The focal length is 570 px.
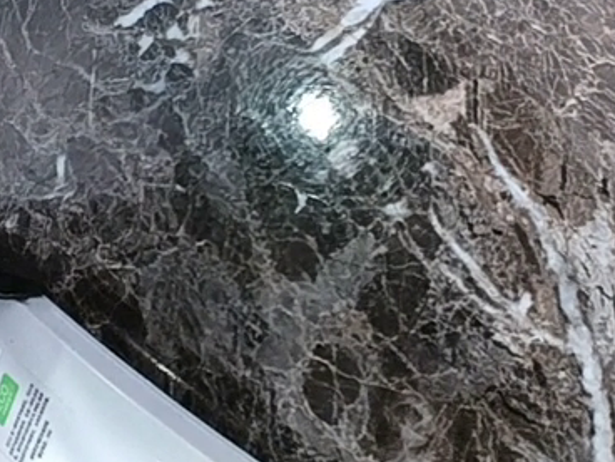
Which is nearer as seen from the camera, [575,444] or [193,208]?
[575,444]

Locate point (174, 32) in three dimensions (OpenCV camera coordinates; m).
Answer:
(-0.042, -0.063, 0.171)

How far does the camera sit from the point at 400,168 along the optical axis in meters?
0.146

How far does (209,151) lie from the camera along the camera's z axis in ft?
0.525

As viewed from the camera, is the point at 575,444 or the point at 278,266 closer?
the point at 575,444

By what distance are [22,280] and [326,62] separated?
104mm

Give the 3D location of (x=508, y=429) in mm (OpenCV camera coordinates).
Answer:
(49, 48, 127)

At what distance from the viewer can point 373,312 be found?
0.462 feet

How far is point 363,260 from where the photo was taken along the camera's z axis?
144 mm

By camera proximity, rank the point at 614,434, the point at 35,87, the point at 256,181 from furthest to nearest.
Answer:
1. the point at 35,87
2. the point at 256,181
3. the point at 614,434

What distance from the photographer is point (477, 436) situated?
0.423ft

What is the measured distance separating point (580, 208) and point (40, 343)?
0.143 m

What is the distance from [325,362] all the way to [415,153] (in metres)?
0.058

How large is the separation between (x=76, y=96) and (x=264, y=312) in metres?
0.097

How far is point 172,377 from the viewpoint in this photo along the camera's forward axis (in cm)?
15.0

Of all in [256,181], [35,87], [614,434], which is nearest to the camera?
[614,434]

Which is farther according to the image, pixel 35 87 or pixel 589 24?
pixel 35 87

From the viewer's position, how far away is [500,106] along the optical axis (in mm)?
142

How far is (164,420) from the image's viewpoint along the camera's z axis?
129mm

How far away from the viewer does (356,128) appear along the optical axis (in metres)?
0.151

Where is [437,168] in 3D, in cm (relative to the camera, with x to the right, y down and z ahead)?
(3.3, -1.6, 14.3)

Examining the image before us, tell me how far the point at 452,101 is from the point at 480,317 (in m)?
0.056

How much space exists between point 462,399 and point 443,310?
0.022 meters
